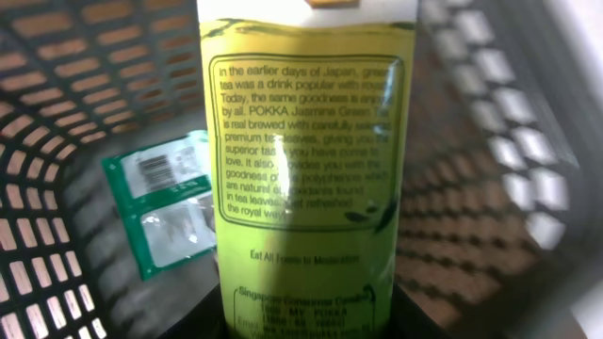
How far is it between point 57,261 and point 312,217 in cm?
32.3

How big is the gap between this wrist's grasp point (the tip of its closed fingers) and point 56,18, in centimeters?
20.8

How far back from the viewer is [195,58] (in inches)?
10.74

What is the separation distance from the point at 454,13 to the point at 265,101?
0.270m

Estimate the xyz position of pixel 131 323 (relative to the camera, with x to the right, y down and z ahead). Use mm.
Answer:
(-179, 160, 315)

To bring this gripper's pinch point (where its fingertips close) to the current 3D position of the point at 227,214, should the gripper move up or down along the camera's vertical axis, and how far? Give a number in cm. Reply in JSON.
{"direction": "up", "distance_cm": 2.6}

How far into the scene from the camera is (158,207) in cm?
33.7

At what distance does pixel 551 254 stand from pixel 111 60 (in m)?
0.349

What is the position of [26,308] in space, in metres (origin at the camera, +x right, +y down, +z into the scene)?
(-0.200, 0.100, 0.219)

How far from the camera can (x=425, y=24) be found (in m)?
0.279

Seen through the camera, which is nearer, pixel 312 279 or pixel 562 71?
pixel 312 279

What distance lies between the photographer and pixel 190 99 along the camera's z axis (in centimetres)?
33.2

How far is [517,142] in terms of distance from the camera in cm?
24.8

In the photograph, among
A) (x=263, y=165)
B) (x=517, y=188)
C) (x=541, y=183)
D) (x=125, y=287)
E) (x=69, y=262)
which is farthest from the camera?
(x=125, y=287)

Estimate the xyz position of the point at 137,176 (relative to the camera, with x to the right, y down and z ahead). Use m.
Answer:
(-0.185, 0.007, 0.338)

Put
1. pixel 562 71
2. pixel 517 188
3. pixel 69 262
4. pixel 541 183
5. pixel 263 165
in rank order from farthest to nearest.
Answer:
pixel 69 262 → pixel 517 188 → pixel 541 183 → pixel 562 71 → pixel 263 165

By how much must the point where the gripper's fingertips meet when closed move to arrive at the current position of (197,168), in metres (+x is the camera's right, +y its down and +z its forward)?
(-0.124, -0.036, 0.262)

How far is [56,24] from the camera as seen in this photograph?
182mm

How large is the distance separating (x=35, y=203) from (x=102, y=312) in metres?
0.122

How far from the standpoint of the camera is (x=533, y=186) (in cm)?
24.8

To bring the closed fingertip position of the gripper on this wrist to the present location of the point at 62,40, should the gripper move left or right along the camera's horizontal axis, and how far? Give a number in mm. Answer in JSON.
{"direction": "left", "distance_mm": 154}

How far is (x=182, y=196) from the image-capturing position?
0.346 m

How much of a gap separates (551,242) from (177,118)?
373mm

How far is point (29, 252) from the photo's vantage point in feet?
0.801

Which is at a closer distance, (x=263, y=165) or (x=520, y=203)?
(x=263, y=165)

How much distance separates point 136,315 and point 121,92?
8.95 inches

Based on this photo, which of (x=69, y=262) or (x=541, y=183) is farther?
(x=69, y=262)
